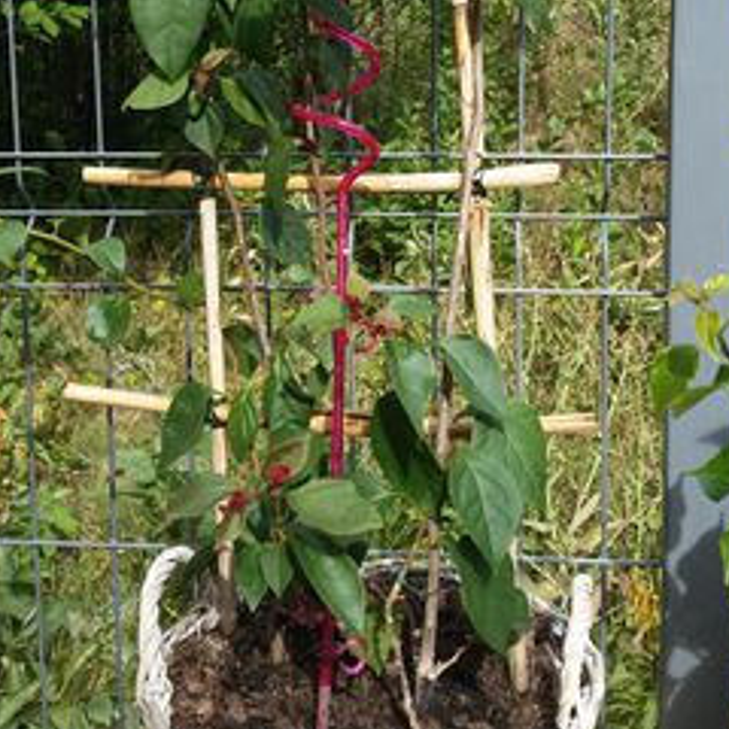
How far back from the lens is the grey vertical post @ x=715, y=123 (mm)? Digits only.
1575

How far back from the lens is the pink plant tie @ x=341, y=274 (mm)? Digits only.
1381

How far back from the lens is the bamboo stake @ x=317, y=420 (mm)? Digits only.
1494

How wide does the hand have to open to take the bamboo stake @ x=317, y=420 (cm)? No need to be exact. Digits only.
1

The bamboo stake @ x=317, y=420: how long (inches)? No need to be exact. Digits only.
14

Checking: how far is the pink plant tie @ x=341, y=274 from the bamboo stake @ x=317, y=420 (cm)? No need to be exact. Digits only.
15

